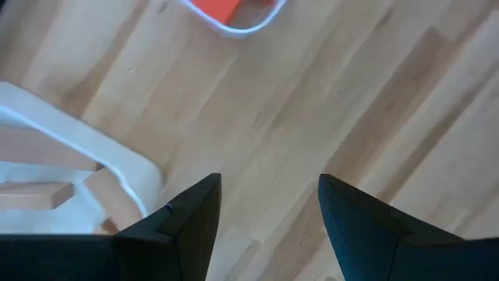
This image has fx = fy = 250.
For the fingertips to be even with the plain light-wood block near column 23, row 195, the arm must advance 3.5 in.
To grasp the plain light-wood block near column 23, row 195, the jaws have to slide left.
